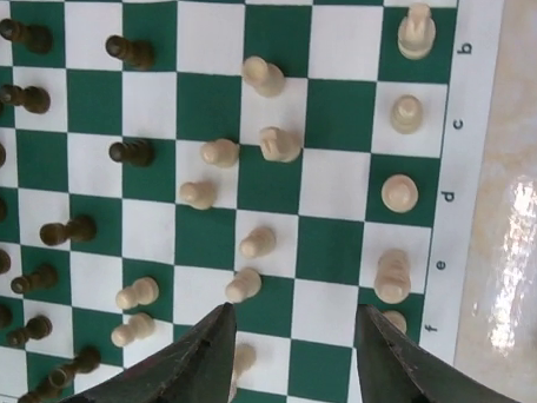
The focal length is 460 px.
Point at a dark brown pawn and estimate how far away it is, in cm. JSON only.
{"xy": [136, 53], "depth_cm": 24.7}
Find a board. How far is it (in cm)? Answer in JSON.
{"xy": [319, 20], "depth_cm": 24.1}
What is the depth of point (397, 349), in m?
0.10
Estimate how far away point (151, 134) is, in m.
0.27
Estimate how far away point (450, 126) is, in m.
0.24
